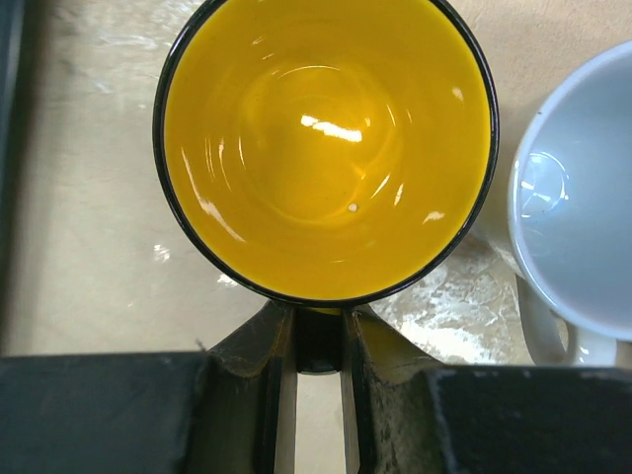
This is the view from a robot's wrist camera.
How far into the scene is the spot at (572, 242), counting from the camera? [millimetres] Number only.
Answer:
165
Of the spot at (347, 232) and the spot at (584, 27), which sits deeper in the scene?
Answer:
spot at (584, 27)
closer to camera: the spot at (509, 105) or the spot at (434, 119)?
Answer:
spot at (434, 119)
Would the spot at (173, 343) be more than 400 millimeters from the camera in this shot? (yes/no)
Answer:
no
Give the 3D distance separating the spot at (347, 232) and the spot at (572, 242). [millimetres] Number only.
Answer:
105
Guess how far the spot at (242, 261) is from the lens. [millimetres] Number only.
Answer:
106
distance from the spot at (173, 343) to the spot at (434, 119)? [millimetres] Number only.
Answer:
183
